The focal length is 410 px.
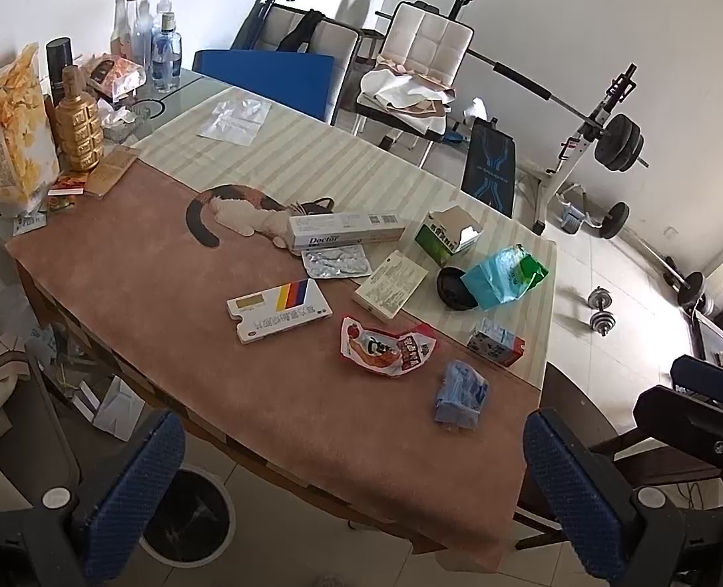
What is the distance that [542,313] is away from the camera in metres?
0.772

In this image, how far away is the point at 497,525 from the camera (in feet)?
1.625

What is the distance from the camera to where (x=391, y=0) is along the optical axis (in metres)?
2.213

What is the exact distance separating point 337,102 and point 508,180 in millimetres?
1294

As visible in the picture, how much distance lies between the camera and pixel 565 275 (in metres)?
2.310

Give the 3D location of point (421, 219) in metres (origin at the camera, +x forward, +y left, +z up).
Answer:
(0.821, -0.124, 0.152)

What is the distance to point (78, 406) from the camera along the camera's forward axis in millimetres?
935

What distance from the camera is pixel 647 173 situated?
244.2 centimetres

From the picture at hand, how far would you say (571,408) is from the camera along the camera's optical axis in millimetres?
1067

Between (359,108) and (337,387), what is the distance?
1.534 metres

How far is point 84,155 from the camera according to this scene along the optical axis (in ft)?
1.997

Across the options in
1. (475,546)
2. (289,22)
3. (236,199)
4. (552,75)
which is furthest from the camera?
(552,75)

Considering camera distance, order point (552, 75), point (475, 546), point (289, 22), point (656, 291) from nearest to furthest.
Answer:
point (475, 546) → point (289, 22) → point (552, 75) → point (656, 291)

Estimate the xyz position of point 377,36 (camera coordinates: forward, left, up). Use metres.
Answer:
(2.105, -0.101, 1.549)

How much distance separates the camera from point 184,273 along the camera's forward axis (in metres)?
0.592

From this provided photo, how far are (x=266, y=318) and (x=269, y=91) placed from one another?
38.19 inches

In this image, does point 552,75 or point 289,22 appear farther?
point 552,75

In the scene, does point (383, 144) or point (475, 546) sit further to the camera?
point (383, 144)

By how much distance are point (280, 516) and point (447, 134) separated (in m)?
2.475

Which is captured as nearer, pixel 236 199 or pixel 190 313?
pixel 190 313

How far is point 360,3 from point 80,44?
1887 millimetres

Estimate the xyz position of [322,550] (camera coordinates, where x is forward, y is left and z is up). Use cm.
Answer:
(104.7, 11.4, -77.8)

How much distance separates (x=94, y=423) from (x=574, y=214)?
2979mm
